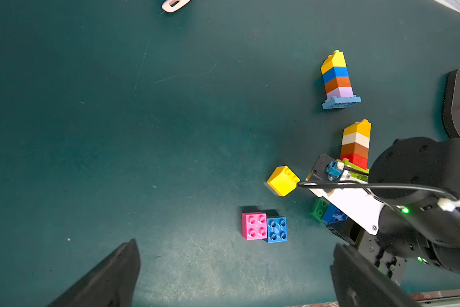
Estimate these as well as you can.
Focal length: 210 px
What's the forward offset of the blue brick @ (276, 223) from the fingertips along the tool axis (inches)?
6.2 inches.
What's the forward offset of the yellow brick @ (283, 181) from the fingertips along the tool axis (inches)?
7.3 inches.
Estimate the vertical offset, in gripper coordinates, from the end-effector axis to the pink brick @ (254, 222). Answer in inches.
Down by 5.4 inches.
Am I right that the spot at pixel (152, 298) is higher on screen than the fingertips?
No.
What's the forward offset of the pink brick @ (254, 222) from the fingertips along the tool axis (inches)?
5.9 inches.
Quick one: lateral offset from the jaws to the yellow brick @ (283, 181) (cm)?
Right by 6.9 centimetres.
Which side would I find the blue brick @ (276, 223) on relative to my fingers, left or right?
Right.
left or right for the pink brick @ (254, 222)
Right.
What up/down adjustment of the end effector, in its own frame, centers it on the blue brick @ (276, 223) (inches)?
Down by 5.9 inches.
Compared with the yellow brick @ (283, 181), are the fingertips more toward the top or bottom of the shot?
Bottom.
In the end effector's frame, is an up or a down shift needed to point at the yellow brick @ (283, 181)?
Down.
